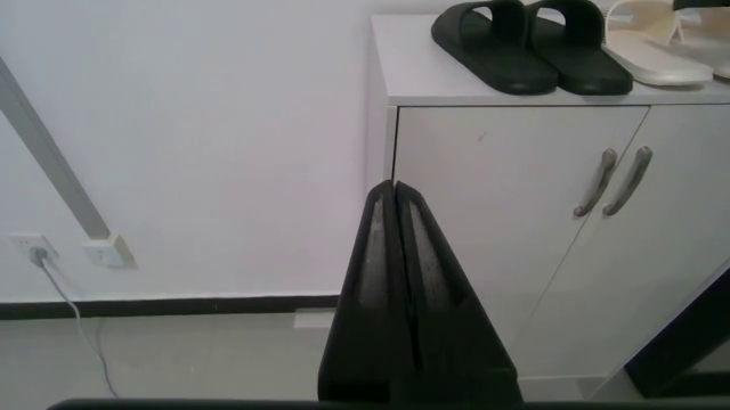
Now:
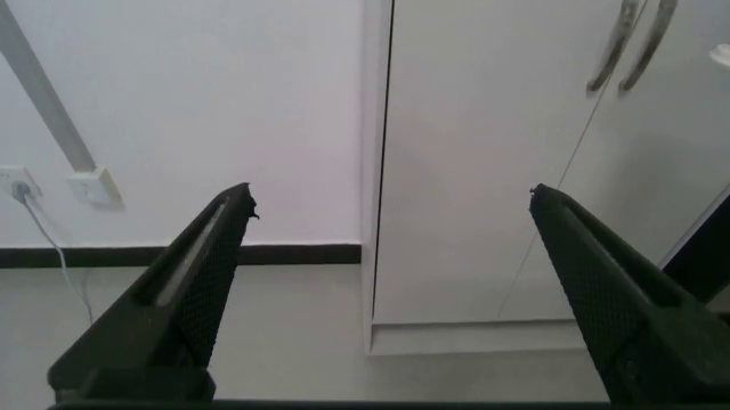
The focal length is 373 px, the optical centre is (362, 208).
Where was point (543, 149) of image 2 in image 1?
[534, 257]
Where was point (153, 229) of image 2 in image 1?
[165, 285]
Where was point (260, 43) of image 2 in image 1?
[267, 130]
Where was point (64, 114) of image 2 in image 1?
[80, 192]
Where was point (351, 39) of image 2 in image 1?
[354, 126]
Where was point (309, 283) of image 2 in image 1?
[314, 330]
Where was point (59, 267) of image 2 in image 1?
[73, 317]
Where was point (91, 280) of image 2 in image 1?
[105, 330]
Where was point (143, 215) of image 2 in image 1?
[154, 273]
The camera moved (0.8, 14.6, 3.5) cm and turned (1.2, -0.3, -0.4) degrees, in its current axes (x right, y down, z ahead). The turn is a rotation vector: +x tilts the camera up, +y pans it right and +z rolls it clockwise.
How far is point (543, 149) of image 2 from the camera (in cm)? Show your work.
Same point in image 1: (534, 257)
Lens distortion: small
Without the rotation = (534, 257) rotated by (-1.2, 0.3, 0.4) degrees = (537, 266)
Parallax in y = 266 - 149 = 117 px
Pixels from centre = 266 - 208 = 58 px
Depth = (focal length * move down - pixels from centre * move ahead) / parallax = (373 * 14.6 - 58 * 3.5) / 117 = (5445.8 - 203) / 117 = 5242.8 / 117 = 44.8 cm
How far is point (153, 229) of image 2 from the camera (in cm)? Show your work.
Same point in image 1: (165, 285)
Lens distortion: small
Without the rotation = (165, 285) rotated by (-1.2, 0.3, 0.4) degrees = (166, 292)
Parallax in y = 292 - 229 = 63 px
Pixels from centre = 292 - 208 = 84 px
Depth = (focal length * move down - pixels from centre * move ahead) / parallax = (373 * 14.6 - 84 * 3.5) / 63 = (5445.8 - 294) / 63 = 5151.8 / 63 = 81.8 cm
